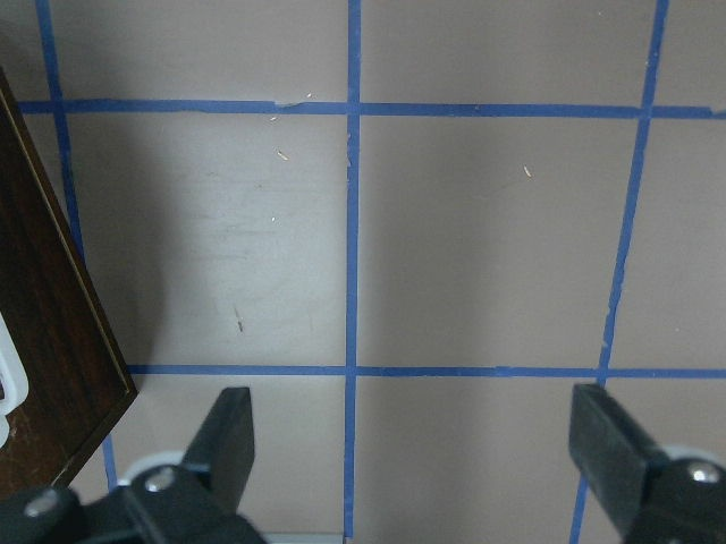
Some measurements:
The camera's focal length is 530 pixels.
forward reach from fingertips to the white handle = 13.4cm
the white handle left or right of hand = left
